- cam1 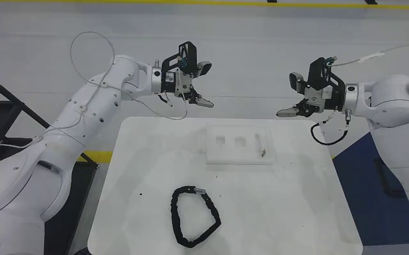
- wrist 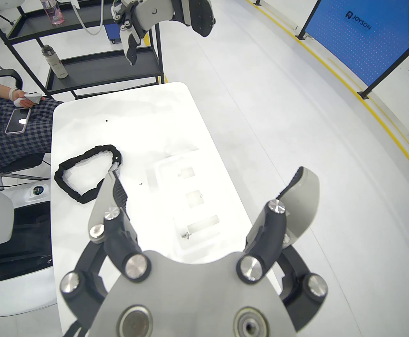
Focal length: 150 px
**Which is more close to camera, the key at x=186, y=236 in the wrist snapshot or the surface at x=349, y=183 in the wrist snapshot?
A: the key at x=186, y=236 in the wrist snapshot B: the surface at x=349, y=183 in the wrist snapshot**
A

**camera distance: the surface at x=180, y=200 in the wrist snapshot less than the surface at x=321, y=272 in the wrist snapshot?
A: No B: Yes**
B

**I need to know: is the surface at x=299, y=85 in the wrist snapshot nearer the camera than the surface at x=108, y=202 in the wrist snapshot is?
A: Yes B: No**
B

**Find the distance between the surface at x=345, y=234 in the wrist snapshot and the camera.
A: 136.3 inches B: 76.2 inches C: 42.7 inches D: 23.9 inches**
C

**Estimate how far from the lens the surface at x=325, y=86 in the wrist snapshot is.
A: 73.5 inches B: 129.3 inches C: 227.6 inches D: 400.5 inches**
A

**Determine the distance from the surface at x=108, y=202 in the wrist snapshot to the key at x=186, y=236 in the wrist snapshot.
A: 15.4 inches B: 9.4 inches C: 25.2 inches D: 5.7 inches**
A

